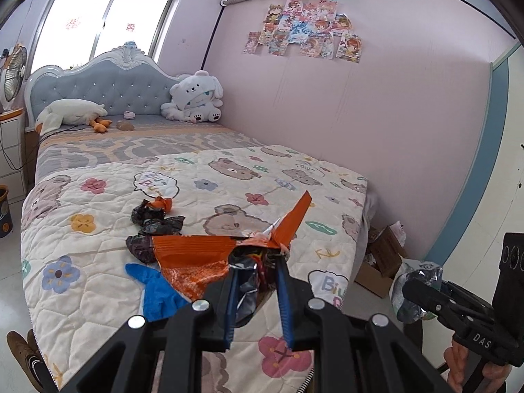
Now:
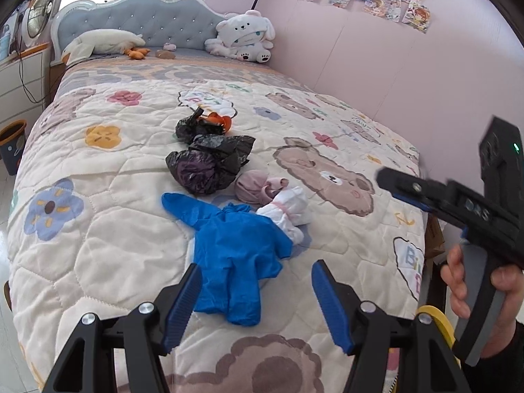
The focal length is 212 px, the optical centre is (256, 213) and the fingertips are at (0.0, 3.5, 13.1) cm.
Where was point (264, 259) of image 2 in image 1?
[179, 297]
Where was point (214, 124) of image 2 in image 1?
[156, 209]
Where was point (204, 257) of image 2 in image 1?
[149, 299]
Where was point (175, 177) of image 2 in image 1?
[132, 253]
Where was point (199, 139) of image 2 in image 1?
[146, 224]
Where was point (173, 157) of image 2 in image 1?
[129, 240]
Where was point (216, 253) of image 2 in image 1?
[155, 296]
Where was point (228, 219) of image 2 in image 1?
[161, 277]
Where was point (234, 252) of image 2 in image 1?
[164, 294]
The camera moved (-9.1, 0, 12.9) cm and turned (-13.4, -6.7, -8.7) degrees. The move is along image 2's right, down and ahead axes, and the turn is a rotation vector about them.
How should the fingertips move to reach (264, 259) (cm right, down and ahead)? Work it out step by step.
In image 1: (179, 297)
Lens distortion: too large to triangulate
Depth ≈ 16.1 cm
Right of the camera = (x − centre x) × depth ÷ focal length = (264 − 256) × 16.1 ÷ 212 = 0.6 cm
Down from the camera = (y − centre y) × depth ÷ focal length = (259 − 213) × 16.1 ÷ 212 = 3.5 cm
Offset = (right, down, depth) − fingertips = (0.6, 3.5, 16.1) − (0.0, 3.5, 13.1) = (0.6, 0.0, 3.0) cm
Is that point where the fingertips would close? no
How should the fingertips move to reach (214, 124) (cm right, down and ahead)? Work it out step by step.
In image 1: (156, 209)
Lens distortion: too large to triangulate
Depth ≈ 30.2 cm
Right of the camera ≈ -6.6 cm
Down from the camera ≈ -13.8 cm
Offset = (right, down, depth) − fingertips = (-6.6, -13.8, 30.2) − (0.0, 3.5, 13.1) = (-6.6, -17.3, 17.1) cm
Is that point where the fingertips would close? no
